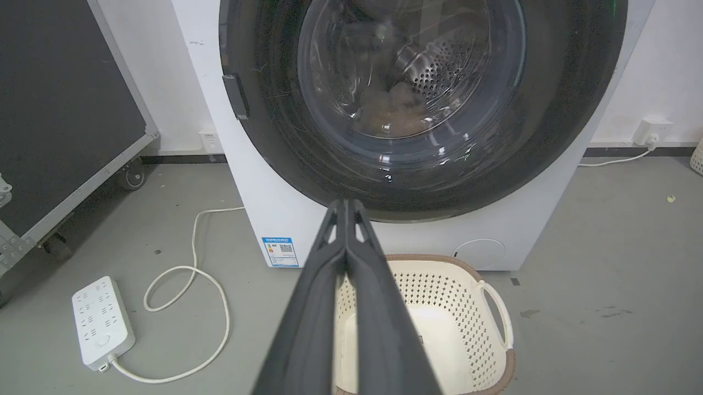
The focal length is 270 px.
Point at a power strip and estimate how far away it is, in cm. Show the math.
Pixel: (106, 335)
Edge pixels: (77, 333), (127, 316)
Apparent size = sqrt((127 - 77)**2 + (333 - 316)**2) = 53 px
Real size ~ 11.2 cm
Depth = focal length * real size / apparent size = 270 * 11.2 / 53 = 57.1 cm
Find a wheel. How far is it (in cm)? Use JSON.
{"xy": [55, 246], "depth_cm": 74.5}
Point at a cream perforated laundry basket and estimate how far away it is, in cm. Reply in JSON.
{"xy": [442, 287], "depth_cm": 55.6}
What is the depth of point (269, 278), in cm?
68.6
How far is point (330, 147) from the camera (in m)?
0.449
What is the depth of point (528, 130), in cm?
36.6
